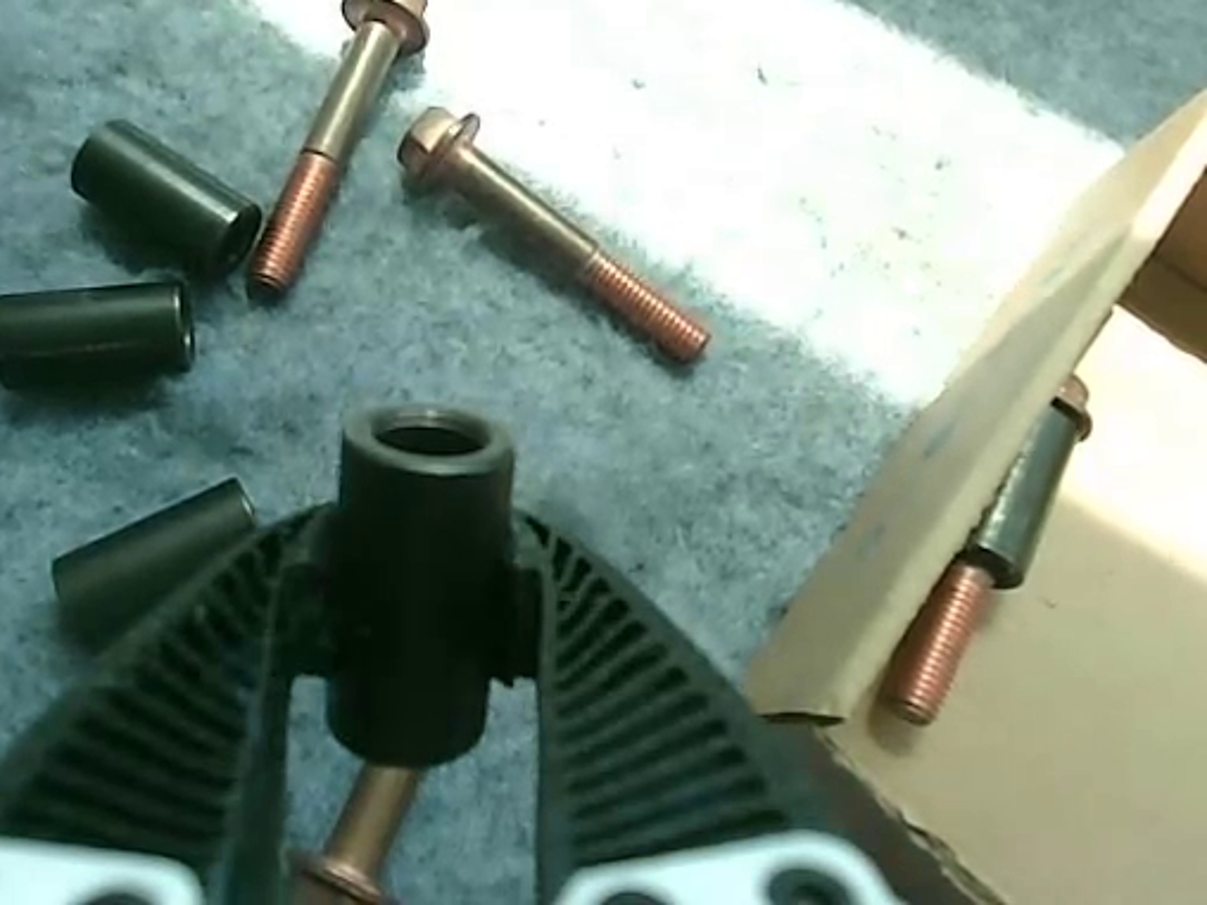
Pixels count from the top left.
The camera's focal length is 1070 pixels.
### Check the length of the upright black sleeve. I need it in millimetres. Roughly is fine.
approximately 40 mm

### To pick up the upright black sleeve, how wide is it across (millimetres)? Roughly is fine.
approximately 20 mm

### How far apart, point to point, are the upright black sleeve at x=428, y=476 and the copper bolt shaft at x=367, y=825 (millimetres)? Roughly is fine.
approximately 90 mm

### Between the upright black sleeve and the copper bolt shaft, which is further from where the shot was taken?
the copper bolt shaft

